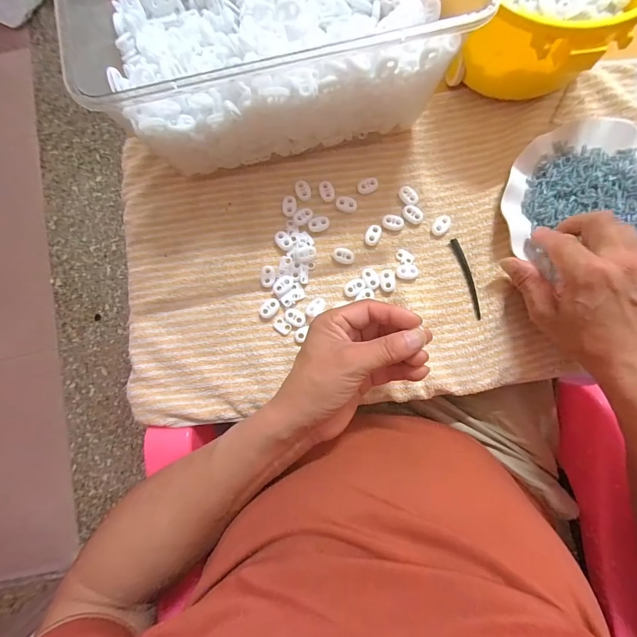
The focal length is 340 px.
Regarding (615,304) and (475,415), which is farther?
(475,415)

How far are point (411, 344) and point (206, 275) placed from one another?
0.223 m

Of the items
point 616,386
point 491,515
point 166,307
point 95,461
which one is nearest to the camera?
point 491,515

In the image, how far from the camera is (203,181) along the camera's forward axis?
1.202 ft

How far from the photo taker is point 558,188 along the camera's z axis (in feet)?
1.117

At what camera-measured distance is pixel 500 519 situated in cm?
24.6

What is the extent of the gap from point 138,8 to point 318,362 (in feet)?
1.182

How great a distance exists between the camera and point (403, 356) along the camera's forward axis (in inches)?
10.08

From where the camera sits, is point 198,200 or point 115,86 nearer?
point 115,86

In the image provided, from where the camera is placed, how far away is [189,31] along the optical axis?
305 mm

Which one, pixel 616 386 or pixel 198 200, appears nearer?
pixel 616 386

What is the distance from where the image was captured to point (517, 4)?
321 mm

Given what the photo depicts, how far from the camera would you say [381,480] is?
0.264 metres

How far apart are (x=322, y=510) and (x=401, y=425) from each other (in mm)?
110

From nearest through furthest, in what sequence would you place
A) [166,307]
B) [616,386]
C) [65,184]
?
[616,386]
[166,307]
[65,184]

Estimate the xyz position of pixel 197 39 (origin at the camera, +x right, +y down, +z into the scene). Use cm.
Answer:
(-10.9, -25.3, 30.8)

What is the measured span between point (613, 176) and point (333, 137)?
28.1 centimetres

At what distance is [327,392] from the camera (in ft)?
0.796

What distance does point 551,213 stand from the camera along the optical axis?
0.338 m

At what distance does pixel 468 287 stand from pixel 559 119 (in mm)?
208

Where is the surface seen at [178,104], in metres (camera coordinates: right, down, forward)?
(-0.119, -0.181, 0.287)

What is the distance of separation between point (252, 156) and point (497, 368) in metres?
0.327

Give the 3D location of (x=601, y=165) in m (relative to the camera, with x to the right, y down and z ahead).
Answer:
(0.283, -0.152, 0.339)
